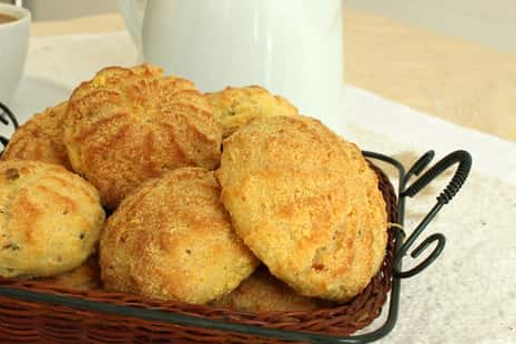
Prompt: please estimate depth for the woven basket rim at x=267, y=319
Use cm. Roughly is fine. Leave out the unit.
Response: 44

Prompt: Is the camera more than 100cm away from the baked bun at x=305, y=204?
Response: no

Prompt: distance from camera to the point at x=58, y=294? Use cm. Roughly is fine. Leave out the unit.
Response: 45

